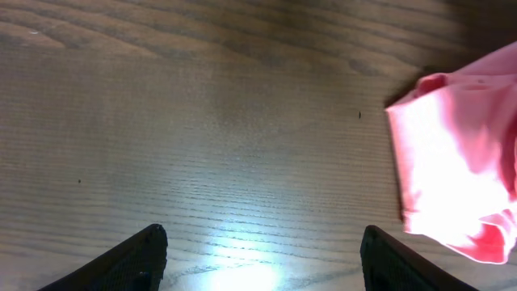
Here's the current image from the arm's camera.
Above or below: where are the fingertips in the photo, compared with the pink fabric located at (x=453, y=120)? In the photo, the fingertips are below the pink fabric located at (x=453, y=120).
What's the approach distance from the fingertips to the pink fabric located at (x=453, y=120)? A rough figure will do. Still 14 cm.
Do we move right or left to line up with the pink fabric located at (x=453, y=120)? My answer: right.
